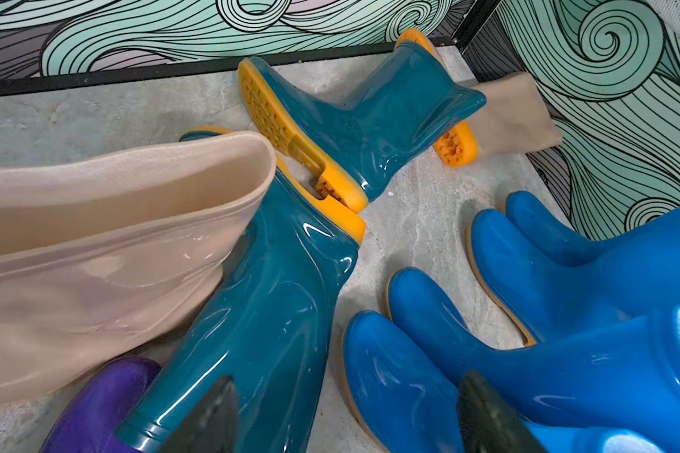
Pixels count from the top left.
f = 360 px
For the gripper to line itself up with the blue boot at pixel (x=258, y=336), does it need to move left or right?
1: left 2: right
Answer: 1: left
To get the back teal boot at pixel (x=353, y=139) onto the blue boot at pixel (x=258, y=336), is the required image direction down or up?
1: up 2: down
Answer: 2: down
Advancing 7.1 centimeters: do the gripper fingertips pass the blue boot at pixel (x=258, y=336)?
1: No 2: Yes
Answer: 1: No
